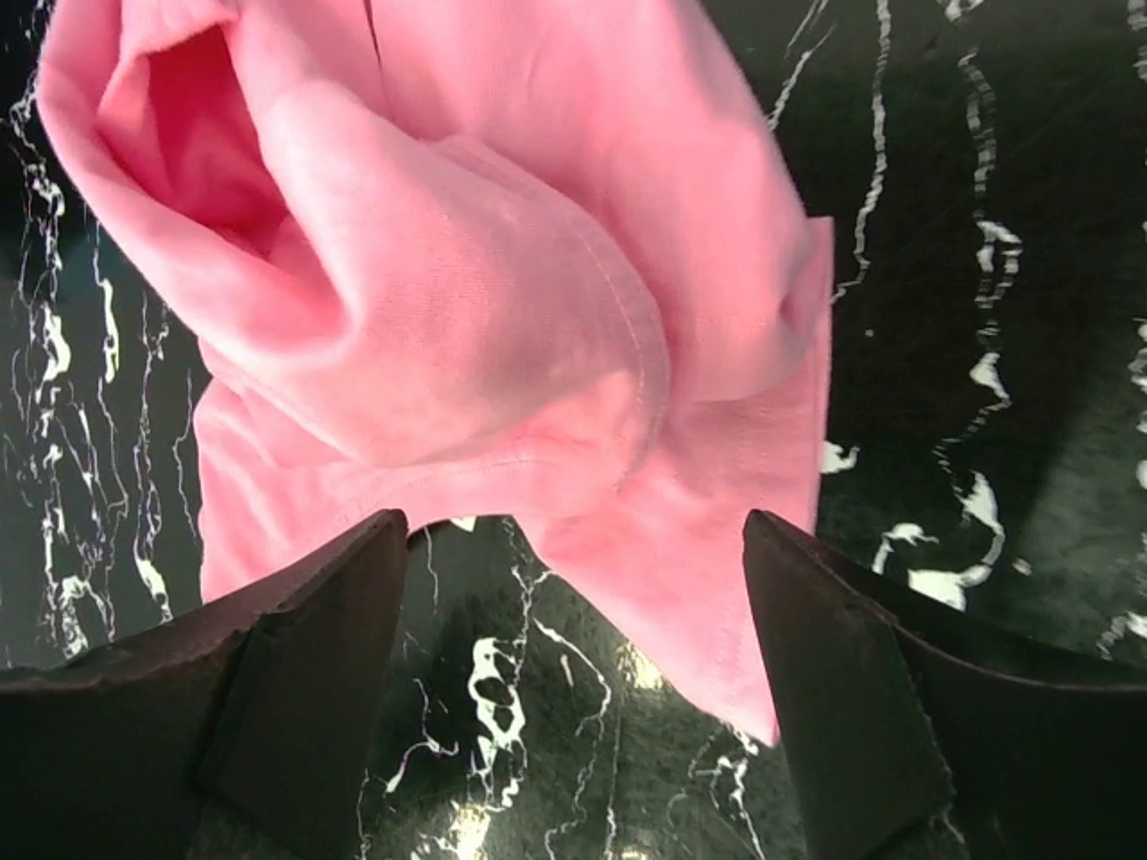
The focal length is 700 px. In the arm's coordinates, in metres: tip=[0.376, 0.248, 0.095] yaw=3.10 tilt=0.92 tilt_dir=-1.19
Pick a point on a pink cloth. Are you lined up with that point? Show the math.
Pink cloth: at (491, 258)
Where the gripper would land if lowered straight down: (684, 489)
Gap right in the image ~ -0.017 m
Gap up in the image ~ 0.058 m
Image right, in the arm's axes = (cos(yaw), sin(yaw)) = (cos(3.10), sin(3.10)) = (-0.999, 0.042)
Image up, in the arm's axes = (-sin(yaw), cos(yaw)) = (-0.042, -0.999)
Move = gap right * image right + gap up * image up = -0.017 * (-0.999, 0.042) + 0.058 * (-0.042, -0.999) = (0.015, -0.059) m
Goal = tip + move = (0.376, 0.248) + (0.015, -0.059) = (0.391, 0.189) m
Distance to move = sqrt(0.015**2 + (-0.059)**2) = 0.061 m
Lined up (within 0.02 m)? 0.061 >= 0.02, so no
